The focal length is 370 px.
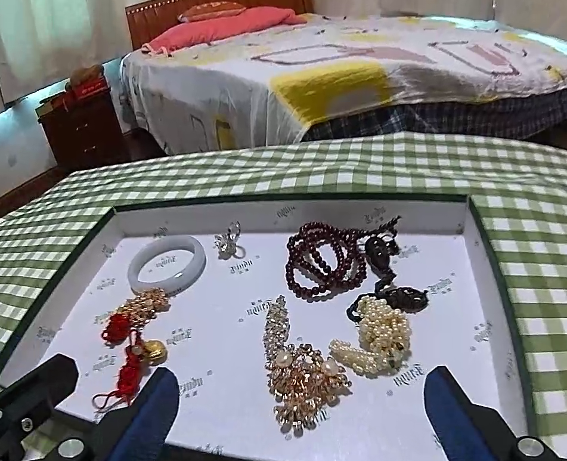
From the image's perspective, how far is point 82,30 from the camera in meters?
1.836

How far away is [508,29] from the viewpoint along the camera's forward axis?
1272mm

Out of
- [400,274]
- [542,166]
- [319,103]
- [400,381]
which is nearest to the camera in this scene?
[400,381]

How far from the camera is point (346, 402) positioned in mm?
179

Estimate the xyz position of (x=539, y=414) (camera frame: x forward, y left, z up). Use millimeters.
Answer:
(146, -141, -97)

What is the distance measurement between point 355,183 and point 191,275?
0.176 metres

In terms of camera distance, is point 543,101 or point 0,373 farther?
point 543,101

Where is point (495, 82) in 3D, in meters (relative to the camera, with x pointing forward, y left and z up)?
(0.750, -0.513, 0.387)

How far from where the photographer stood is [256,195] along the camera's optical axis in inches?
12.15

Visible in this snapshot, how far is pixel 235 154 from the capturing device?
495 millimetres

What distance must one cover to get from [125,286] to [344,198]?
196mm

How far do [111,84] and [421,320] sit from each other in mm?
2459

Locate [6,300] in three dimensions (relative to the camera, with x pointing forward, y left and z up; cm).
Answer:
(30.9, 30.0, -6.4)

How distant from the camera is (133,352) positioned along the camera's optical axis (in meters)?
0.216

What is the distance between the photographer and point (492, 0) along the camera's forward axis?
1.293 meters

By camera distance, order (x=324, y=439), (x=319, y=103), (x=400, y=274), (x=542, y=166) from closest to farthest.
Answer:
(x=324, y=439), (x=400, y=274), (x=542, y=166), (x=319, y=103)

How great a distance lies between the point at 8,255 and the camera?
0.392 meters

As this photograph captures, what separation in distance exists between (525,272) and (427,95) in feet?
1.741

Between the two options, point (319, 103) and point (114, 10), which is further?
point (114, 10)

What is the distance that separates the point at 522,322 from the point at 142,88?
167.9 centimetres

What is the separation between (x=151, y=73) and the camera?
52.79 inches

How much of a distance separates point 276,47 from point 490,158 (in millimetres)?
713

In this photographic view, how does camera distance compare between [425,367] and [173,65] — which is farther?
[173,65]
